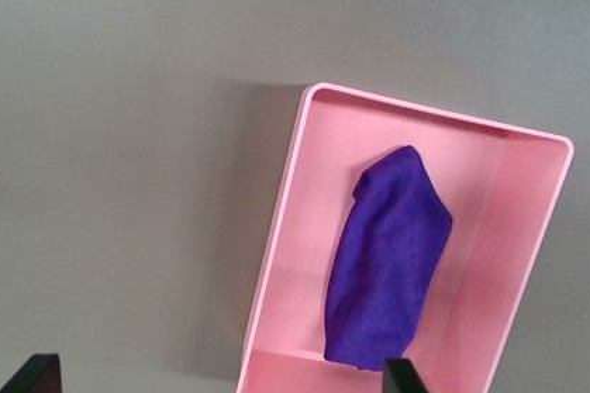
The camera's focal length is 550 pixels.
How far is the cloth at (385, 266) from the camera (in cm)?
58.2
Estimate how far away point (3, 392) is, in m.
0.127
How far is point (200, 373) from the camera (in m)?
0.618
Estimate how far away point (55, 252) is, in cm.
57.3
